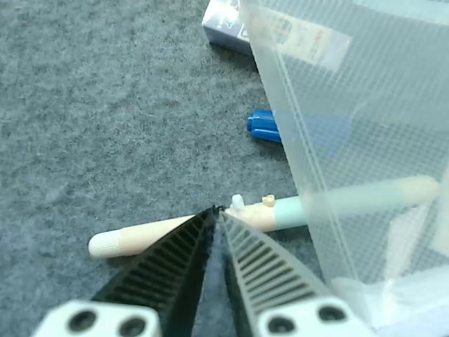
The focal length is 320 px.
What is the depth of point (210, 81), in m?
0.15
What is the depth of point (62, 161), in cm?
14.9
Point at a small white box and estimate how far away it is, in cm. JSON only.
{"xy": [228, 24], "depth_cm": 13.2}
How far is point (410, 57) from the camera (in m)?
0.14
